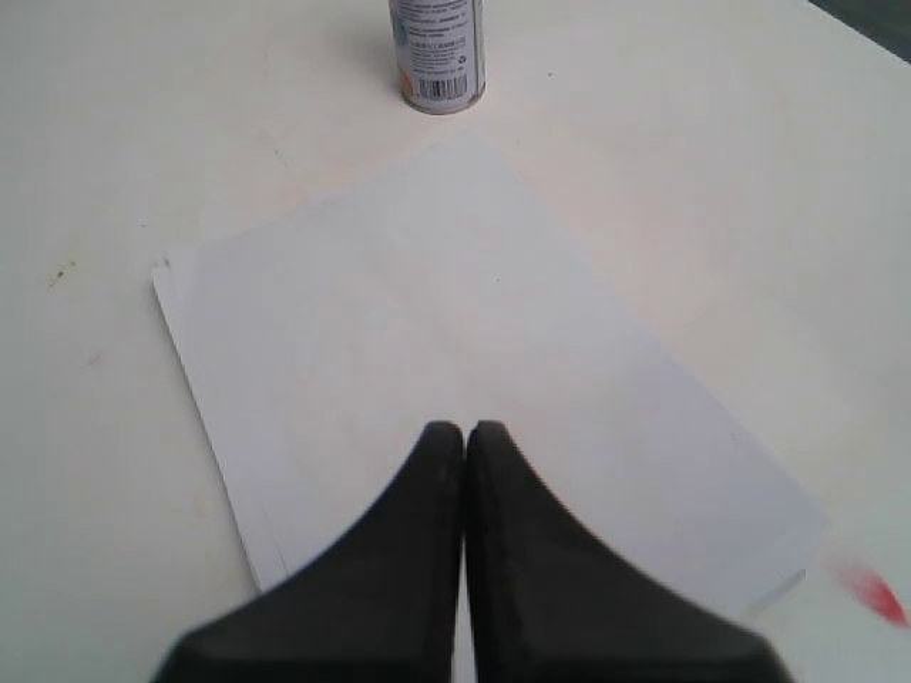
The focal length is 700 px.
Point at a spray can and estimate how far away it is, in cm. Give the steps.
Position in the image: (437, 34)
Endpoints: (398, 57), (483, 54)
Span in the image = √((483 − 398)² + (57 − 54)²) = 85 px
Physical span ≈ 5.5 cm
Depth = focal length × physical span ÷ span in the image = 700 × 5.5 ÷ 85 = 45.3 cm
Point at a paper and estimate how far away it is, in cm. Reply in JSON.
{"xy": [424, 295], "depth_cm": 38.7}
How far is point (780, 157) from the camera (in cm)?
43.1
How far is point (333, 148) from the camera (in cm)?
46.4
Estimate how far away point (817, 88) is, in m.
0.462
